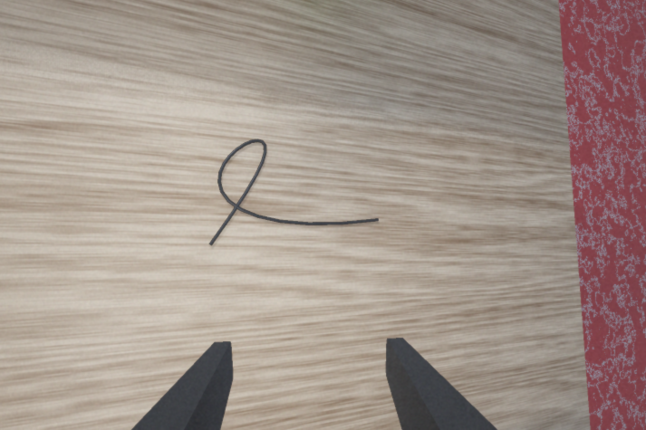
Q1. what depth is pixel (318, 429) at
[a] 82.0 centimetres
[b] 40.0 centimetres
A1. b

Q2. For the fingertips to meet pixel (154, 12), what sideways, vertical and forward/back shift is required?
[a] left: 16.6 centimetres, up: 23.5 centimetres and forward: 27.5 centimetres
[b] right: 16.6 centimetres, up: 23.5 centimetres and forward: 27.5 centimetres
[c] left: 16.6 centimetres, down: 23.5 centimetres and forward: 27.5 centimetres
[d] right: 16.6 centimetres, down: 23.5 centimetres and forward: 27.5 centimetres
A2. a

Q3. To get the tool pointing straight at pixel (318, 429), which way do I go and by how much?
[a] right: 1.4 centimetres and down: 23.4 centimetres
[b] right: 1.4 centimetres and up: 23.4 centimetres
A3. a

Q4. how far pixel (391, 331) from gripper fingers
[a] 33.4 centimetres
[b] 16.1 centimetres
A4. a

